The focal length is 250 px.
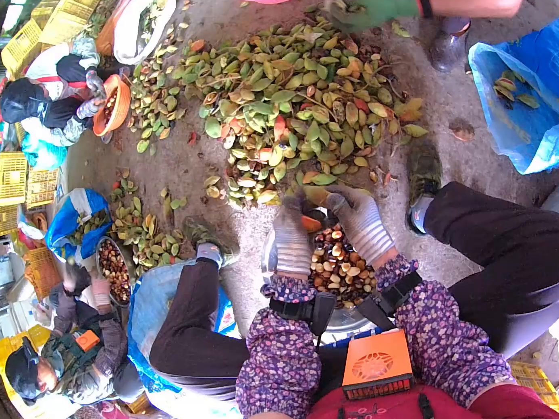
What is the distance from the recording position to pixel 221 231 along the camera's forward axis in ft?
2.681

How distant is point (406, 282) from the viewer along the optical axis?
323 mm

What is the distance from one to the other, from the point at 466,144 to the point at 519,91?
276 mm

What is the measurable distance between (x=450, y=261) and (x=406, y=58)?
59.6cm

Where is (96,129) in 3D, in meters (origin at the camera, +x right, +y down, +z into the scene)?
(-0.943, -0.424, 0.965)

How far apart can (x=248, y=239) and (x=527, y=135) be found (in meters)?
0.916

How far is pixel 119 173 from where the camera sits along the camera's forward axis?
103.4cm

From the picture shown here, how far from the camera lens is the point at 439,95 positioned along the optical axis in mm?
526

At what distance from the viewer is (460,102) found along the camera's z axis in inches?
19.83

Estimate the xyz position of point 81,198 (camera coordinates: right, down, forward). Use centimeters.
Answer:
(-106.5, -8.3, 101.1)

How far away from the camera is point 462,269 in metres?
0.538

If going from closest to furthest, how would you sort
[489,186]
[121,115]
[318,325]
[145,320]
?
1. [318,325]
2. [489,186]
3. [145,320]
4. [121,115]

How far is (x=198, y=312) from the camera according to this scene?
0.514 m

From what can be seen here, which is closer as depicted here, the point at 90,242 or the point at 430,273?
the point at 430,273

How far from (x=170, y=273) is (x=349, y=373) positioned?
714mm

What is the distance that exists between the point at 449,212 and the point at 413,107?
1.072 feet

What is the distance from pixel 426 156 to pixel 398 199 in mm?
138

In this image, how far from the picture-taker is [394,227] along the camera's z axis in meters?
0.610

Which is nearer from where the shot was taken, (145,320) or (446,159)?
(446,159)

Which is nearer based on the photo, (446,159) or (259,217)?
(446,159)

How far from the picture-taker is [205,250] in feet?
2.432

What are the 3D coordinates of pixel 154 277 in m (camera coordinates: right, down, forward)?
(-0.435, 0.222, 0.750)

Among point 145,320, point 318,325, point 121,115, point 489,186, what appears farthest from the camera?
point 121,115
